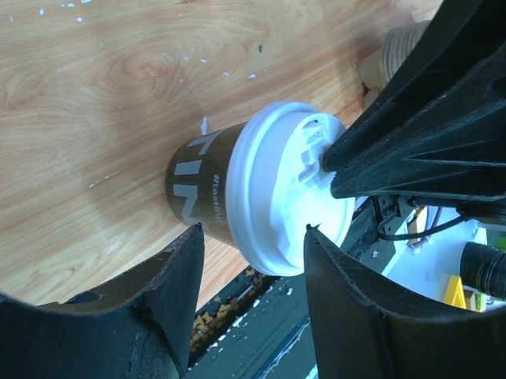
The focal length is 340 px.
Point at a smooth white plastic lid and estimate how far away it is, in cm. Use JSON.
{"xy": [279, 199], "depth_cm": 14.5}
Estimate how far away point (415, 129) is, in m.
0.138
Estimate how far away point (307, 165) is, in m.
0.160
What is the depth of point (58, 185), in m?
0.185
